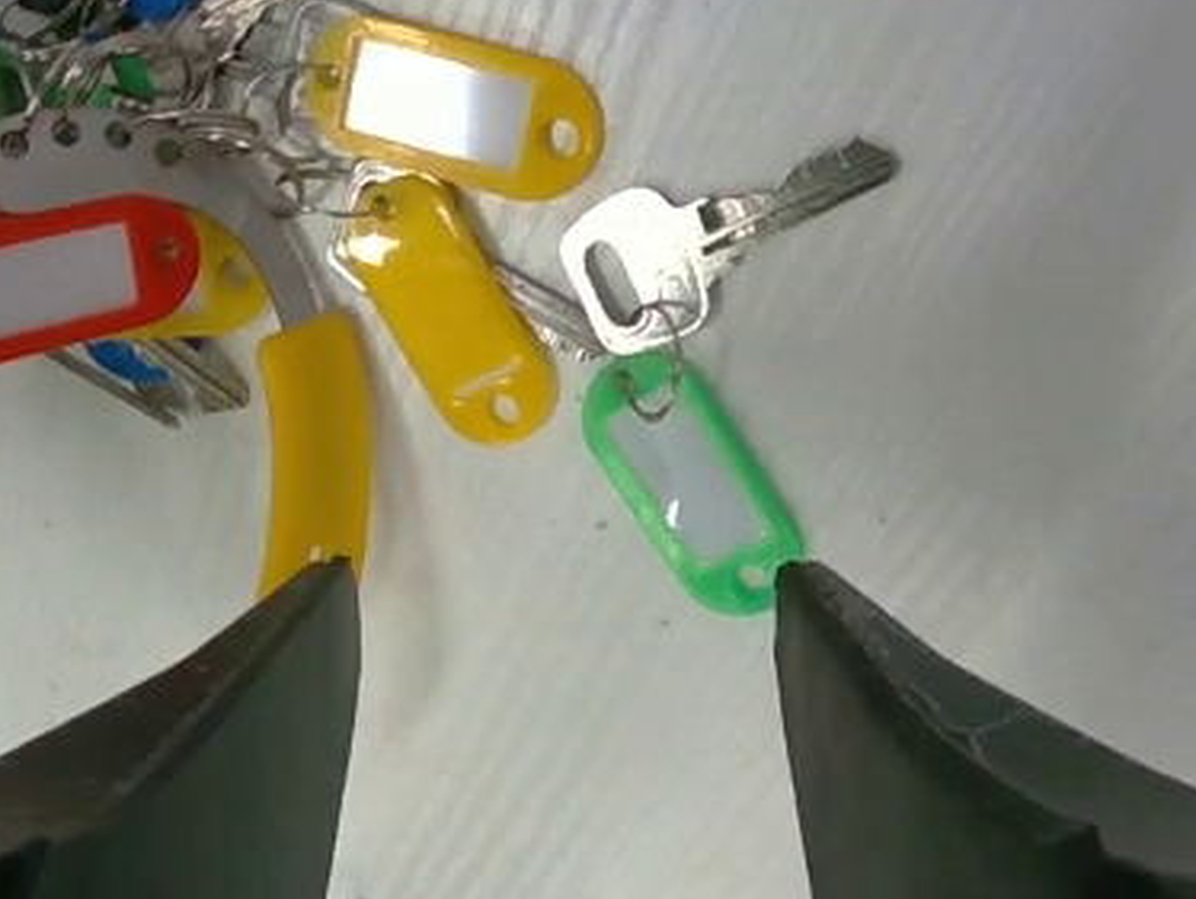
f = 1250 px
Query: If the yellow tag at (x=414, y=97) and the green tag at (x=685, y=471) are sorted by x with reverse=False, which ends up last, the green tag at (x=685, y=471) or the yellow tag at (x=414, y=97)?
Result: the green tag
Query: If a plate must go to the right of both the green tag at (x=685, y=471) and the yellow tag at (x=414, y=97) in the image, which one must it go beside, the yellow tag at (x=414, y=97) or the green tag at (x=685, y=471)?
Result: the green tag
